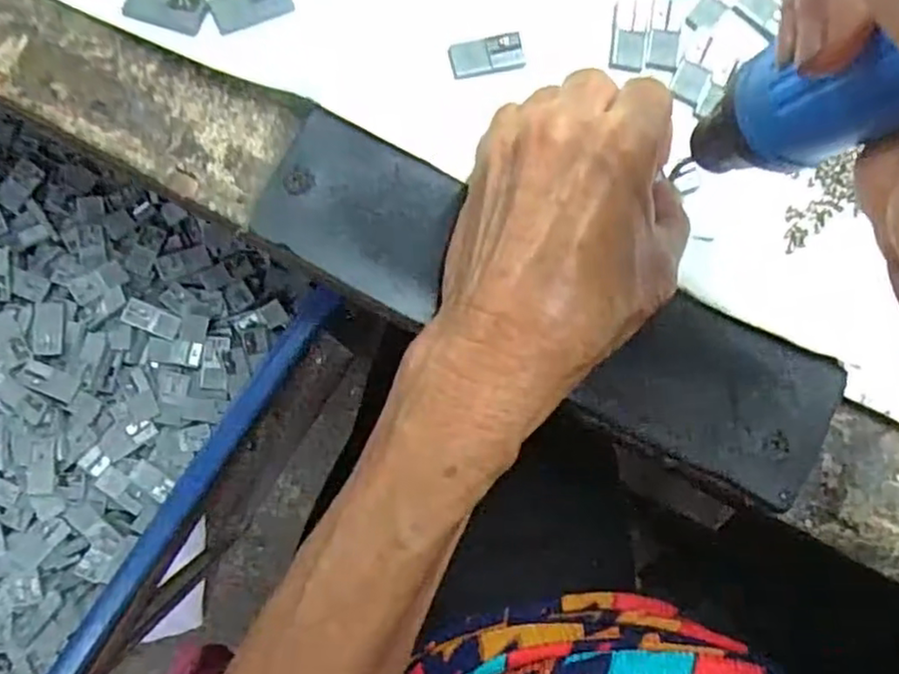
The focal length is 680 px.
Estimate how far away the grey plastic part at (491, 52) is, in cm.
25.5
